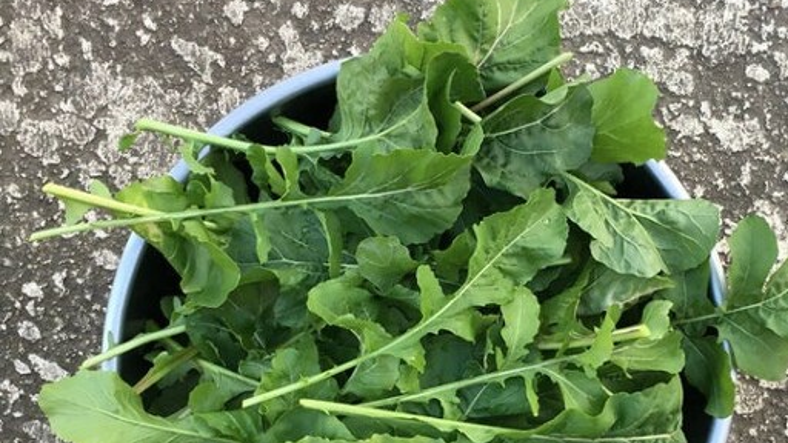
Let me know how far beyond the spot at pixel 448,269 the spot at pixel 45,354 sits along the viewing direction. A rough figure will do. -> 186 mm
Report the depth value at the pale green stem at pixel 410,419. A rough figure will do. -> 656 mm
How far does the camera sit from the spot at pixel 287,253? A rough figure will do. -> 684 mm
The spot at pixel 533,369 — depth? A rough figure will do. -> 667 mm
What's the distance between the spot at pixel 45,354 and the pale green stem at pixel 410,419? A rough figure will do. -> 297 mm
